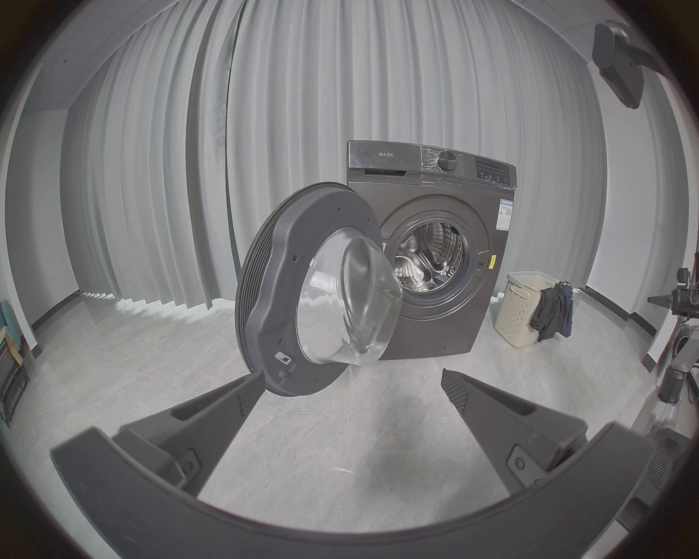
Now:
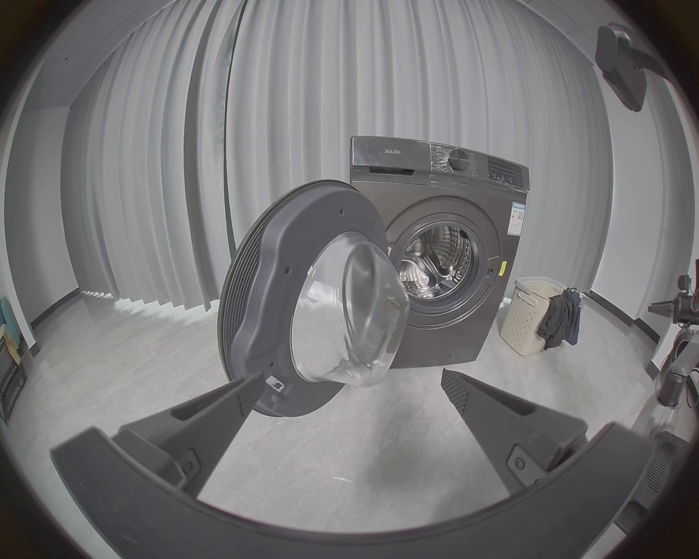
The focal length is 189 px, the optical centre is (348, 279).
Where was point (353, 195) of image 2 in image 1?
[350, 195]
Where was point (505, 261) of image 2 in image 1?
[494, 255]
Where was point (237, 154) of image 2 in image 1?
[237, 157]
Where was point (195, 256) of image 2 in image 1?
[198, 255]
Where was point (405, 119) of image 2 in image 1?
[399, 121]
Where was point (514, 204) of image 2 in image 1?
[502, 201]
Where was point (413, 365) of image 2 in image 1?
[409, 357]
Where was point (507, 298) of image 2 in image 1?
[501, 293]
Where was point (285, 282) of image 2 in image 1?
[292, 269]
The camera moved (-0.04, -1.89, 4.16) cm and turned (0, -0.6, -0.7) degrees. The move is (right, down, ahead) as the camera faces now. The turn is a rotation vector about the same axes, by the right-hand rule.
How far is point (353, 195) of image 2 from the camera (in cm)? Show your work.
Same point in image 1: (350, 195)
Lens distortion: small
With the camera's turn undone = (350, 195) rotated by (0, 0.6, 0.7) degrees = (353, 195)
Parallax in x = 353 - 353 = 0 px, too small to triangulate
Depth by eye ≈ 29.9 cm
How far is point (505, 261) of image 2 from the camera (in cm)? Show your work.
Same point in image 1: (494, 255)
Lens distortion: too large to triangulate
Depth by eye ≈ 53.7 cm
